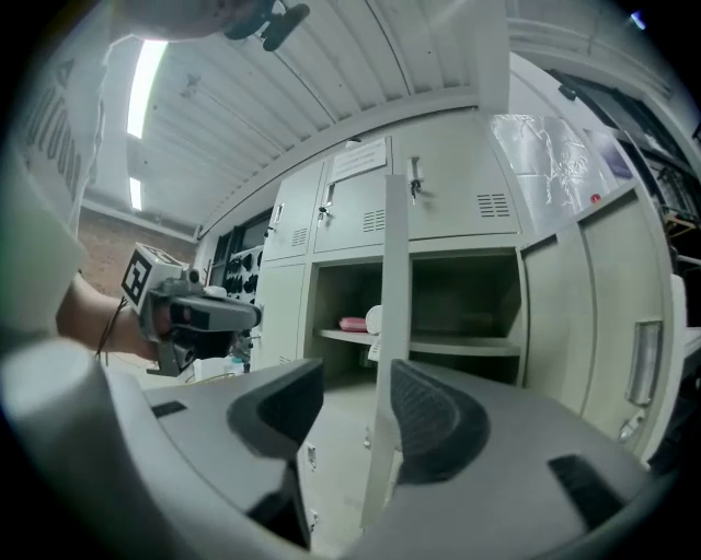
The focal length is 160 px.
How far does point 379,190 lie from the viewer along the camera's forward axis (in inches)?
17.39

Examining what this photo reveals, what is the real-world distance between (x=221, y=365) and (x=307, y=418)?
7.240 feet

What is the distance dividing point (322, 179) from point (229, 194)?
9.234 feet

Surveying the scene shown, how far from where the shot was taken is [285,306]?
533 mm

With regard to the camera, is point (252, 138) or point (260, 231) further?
point (260, 231)

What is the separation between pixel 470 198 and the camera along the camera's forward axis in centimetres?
31.7

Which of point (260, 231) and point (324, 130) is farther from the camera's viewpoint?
point (260, 231)

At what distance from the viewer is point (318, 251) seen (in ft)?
1.664

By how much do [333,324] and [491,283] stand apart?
0.655 m

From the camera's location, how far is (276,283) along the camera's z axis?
0.580 metres

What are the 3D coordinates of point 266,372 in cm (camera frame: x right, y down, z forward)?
(-4.3, 4.5, 6.7)

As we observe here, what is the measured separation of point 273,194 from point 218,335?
7.568 ft

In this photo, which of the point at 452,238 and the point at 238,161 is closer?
the point at 452,238

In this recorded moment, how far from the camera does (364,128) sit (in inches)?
44.54

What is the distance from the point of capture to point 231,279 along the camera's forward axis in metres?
2.477

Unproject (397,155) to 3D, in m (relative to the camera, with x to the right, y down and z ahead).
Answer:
(0.126, -0.382, 0.438)

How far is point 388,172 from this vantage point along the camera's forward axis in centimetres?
44.0
